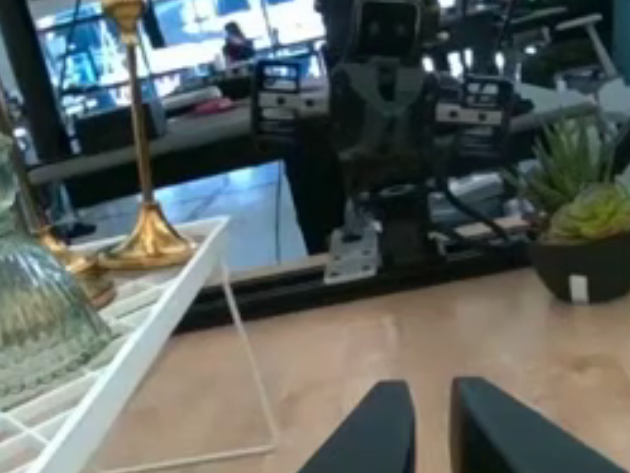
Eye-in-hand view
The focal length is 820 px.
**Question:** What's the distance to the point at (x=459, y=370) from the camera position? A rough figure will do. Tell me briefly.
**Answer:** Looks like 56 centimetres.

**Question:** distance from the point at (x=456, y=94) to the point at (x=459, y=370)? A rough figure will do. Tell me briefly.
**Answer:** Roughly 20 centimetres.

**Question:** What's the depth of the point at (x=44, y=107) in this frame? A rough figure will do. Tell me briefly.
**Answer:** Depth: 114 centimetres.

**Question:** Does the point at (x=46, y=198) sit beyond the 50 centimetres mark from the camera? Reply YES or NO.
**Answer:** YES

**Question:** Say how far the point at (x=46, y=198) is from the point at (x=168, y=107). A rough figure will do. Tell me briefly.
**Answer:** Approximately 35 centimetres.

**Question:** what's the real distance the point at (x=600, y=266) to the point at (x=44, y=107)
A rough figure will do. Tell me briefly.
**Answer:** I'd say 82 centimetres.

